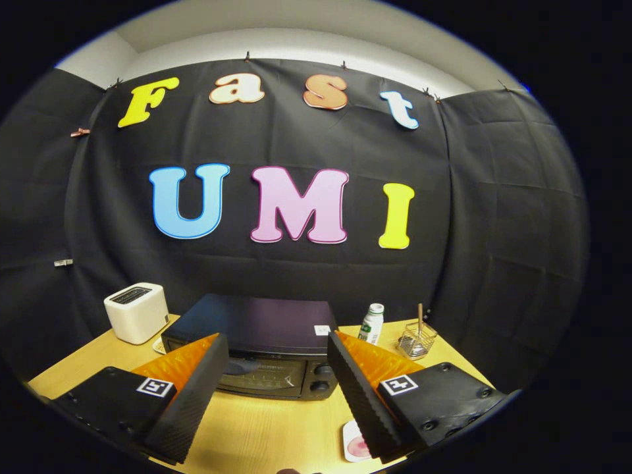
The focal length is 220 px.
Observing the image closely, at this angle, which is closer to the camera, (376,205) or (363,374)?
(363,374)

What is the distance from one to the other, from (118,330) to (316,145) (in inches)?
40.72

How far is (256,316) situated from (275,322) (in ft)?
0.160

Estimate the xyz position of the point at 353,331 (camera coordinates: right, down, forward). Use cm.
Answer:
(14.1, 36.6, 67.0)

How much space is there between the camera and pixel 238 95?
28.65 inches

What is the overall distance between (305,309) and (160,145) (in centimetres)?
92.2

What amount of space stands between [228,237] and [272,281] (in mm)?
256

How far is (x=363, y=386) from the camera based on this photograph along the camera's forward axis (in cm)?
7.3

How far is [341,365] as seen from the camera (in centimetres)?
10.5

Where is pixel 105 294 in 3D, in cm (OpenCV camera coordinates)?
(-94.2, 29.7, 59.2)

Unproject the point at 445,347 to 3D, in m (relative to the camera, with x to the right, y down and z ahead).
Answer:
(0.440, 0.390, 0.514)

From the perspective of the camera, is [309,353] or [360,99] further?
[360,99]

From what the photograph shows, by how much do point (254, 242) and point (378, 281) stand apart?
1.814ft

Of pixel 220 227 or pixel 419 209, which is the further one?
pixel 419 209

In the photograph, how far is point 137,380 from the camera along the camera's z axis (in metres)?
0.044

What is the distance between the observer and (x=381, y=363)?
0.093 metres

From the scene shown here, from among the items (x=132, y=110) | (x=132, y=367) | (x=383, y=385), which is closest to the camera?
(x=383, y=385)

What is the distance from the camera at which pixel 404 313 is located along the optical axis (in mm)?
943

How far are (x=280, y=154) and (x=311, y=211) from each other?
0.934 ft

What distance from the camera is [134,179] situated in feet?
2.125

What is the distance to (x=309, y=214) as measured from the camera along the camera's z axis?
2.666ft

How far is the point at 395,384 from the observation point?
0.064 m

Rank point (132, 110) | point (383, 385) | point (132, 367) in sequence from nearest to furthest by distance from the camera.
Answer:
point (383, 385) → point (132, 367) → point (132, 110)
